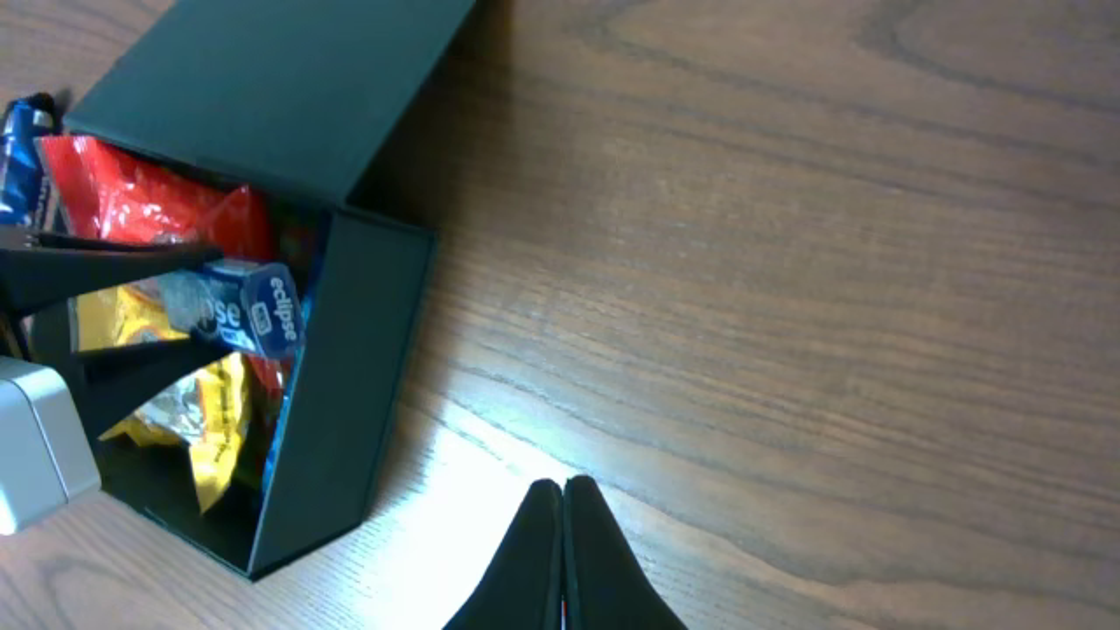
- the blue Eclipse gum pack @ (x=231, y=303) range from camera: 9.5 inches
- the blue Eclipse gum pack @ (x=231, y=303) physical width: 1.5 inches
